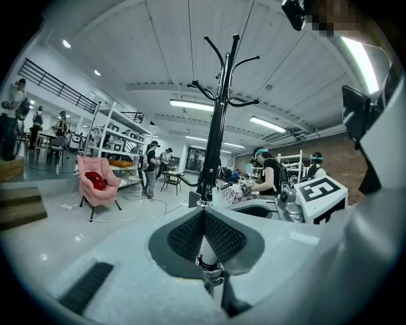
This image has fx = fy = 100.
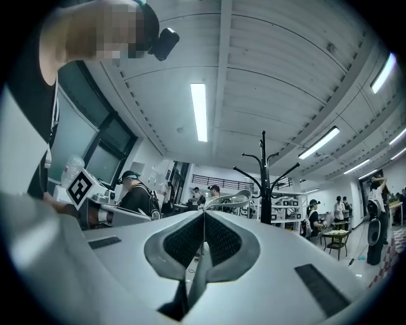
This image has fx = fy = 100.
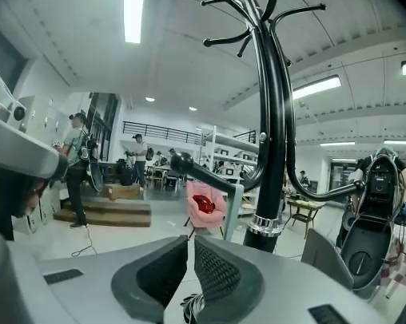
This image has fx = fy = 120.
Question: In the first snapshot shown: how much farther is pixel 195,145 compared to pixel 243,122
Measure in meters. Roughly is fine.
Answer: 1.5 m.

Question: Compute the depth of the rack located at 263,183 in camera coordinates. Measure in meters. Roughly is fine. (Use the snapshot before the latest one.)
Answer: 0.5 m.

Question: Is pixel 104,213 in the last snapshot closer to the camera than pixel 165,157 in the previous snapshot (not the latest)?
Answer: Yes.

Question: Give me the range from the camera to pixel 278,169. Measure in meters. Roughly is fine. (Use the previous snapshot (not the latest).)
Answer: 3.2 m.

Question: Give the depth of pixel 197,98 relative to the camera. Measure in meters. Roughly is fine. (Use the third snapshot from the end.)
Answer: 2.3 m.

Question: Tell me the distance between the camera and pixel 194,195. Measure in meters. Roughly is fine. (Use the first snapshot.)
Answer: 0.9 m.

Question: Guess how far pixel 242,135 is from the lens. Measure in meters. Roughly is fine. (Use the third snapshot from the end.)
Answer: 4.0 m.

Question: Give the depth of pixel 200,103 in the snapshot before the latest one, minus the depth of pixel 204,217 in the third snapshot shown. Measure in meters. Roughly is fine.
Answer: -0.4 m.

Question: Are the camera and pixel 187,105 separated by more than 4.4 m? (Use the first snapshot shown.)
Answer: No.

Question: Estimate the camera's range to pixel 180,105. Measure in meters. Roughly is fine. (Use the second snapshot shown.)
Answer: 1.7 m.

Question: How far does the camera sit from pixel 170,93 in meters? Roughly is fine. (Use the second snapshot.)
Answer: 1.5 m.

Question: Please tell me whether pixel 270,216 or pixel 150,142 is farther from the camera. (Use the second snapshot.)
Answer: Pixel 150,142.

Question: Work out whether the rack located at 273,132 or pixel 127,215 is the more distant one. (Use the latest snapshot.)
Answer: Pixel 127,215.

